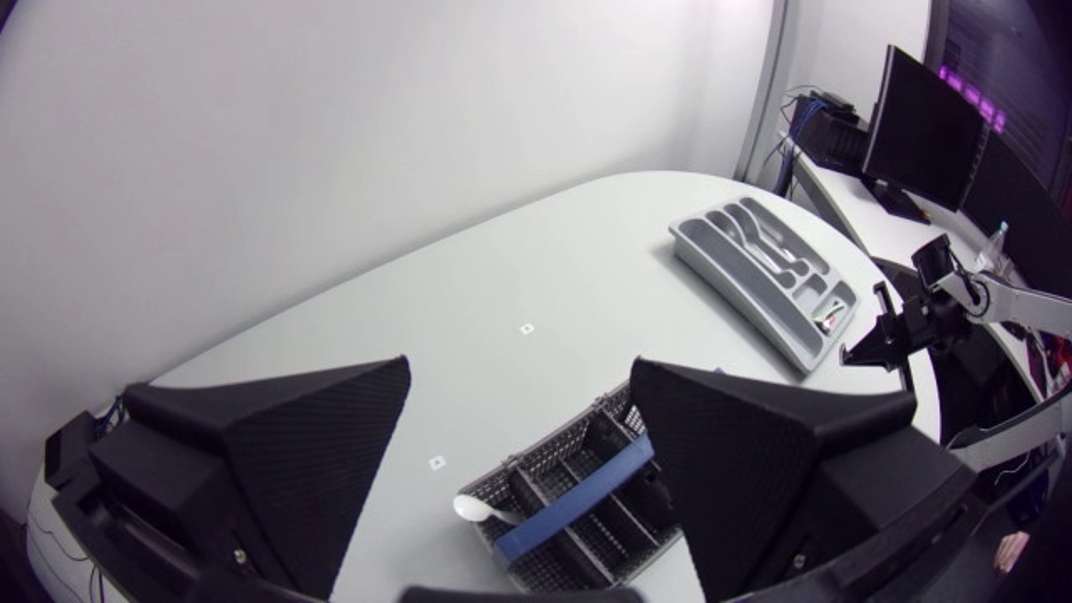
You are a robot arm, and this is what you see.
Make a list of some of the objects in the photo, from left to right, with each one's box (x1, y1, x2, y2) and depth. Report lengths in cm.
white spoon: [452, 494, 523, 526], 27.0 cm
gray cutlery tray: [459, 382, 682, 593], 32.6 cm
gray cutlery tray: [670, 196, 858, 372], 57.7 cm

